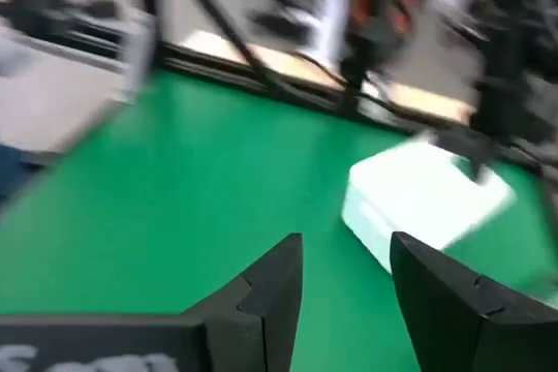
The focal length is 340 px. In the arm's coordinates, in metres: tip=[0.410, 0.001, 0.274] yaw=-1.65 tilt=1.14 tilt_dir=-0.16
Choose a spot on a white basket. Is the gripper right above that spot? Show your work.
White basket: pixel (426, 202)
Going straight down, the gripper lands: below the picture
Offset right in the picture ≈ 0.154 m
Offset up in the picture ≈ 0.198 m
Picture right, in the arm's axes = (cos(yaw), sin(yaw)) = (cos(-1.65), sin(-1.65)) = (-0.079, -0.997)
Picture up, in the arm's axes = (-sin(yaw), cos(yaw)) = (0.997, -0.079)
Move = offset right * picture right + offset up * picture up = 0.154 * (-0.079, -0.997) + 0.198 * (0.997, -0.079) = (0.185, -0.169) m
Goal = tip + move = (0.410, 0.001) + (0.185, -0.169) = (0.595, -0.168) m
Distance to move = sqrt(0.185^2 + (-0.169)^2) = 0.251 m
Lined up (within 0.02 m)? 0.251 >= 0.02, so no
